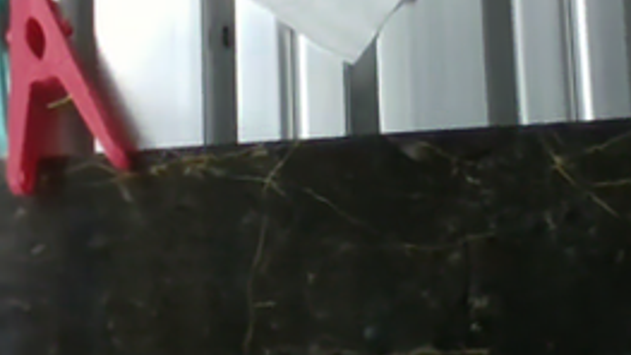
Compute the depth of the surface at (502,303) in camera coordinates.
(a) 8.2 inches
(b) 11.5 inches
b
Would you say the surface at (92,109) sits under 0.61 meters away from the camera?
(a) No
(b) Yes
b
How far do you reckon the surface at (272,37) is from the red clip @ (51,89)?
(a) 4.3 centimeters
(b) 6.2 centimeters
b
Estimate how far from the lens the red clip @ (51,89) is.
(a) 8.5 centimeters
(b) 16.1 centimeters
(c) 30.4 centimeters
c
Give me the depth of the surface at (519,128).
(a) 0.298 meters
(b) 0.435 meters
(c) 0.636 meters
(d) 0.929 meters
a
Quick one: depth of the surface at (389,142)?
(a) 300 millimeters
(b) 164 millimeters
a
